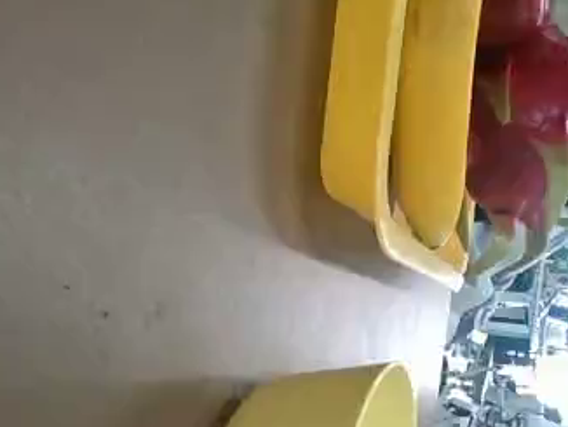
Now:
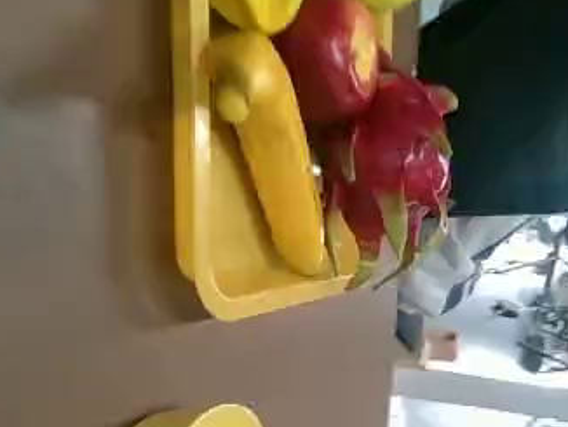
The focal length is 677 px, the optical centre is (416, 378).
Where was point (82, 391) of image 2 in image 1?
[216, 301]
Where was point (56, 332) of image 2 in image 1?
[204, 181]
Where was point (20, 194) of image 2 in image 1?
out of view
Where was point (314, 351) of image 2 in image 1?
hidden
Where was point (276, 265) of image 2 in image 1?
hidden
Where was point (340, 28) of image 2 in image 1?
out of view
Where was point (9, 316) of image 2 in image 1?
[158, 110]
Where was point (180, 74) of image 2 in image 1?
out of view
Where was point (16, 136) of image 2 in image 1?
out of view
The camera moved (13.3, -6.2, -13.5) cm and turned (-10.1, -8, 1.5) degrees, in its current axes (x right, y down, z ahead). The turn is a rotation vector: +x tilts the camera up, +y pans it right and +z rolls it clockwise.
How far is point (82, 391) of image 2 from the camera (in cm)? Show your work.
In image 1: (216, 301)
Lens distortion: small
Corrected for the turn = (216, 301) rotated by (10.1, 8, -1.5) degrees = (307, 185)
Shift in x = 307 − 82 = 225 px
Pixels from centre = 307 − 416 = -109 px
Depth = (focal length × move right − pixels from centre × move ahead) / shift = (677 × 13.3 − (-109) × (-13.5)) / 225 = (9004.1 − 1471.5) / 225 = 7532.6 / 225 = 33.5 cm
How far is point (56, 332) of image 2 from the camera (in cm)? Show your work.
In image 1: (204, 181)
Lens distortion: small
Corrected for the turn = (204, 181) rotated by (10.1, 8, -1.5) degrees = (287, 57)
Shift in y = 57 − 332 = -275 px
Pixels from centre = 57 − 378 = -321 px
Depth = (focal length × move down − pixels from centre × move ahead) / shift = (677 × (-6.2) − (-321) × (-13.5)) / (-275) = (-4197.4 − 4333.5) / (-275) = -8530.9 / (-275) = 31.0 cm
